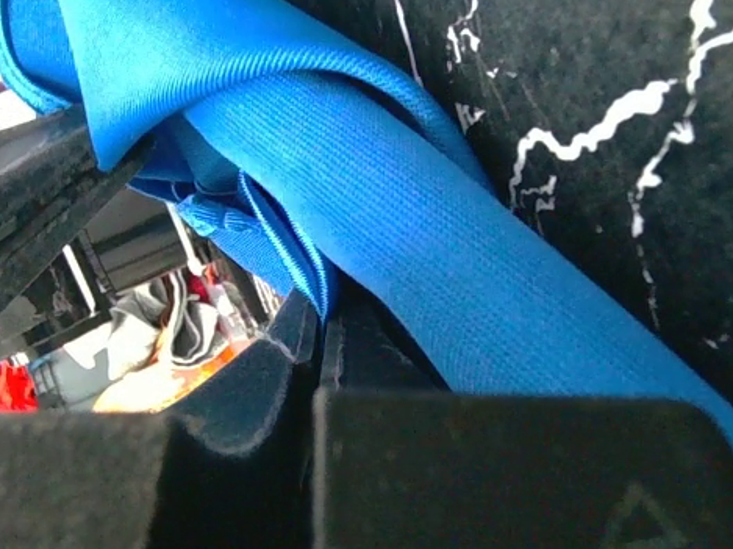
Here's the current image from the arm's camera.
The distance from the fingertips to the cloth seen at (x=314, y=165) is 0.074 m.
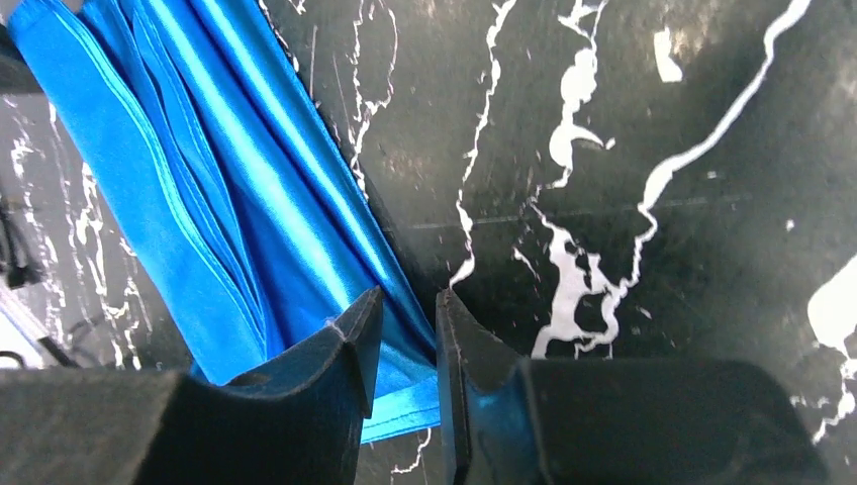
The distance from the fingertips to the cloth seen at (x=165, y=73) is 0.146 m.
